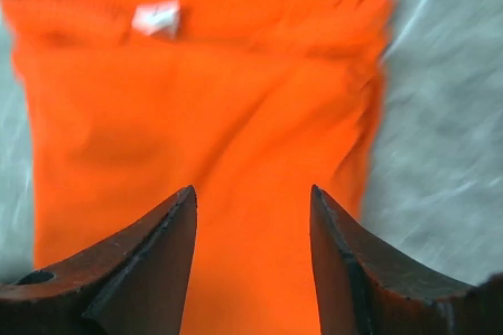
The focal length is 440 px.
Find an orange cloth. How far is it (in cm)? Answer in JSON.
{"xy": [251, 108], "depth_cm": 24.3}
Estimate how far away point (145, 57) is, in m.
0.25
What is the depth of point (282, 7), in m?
0.25
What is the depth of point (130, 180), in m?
0.28
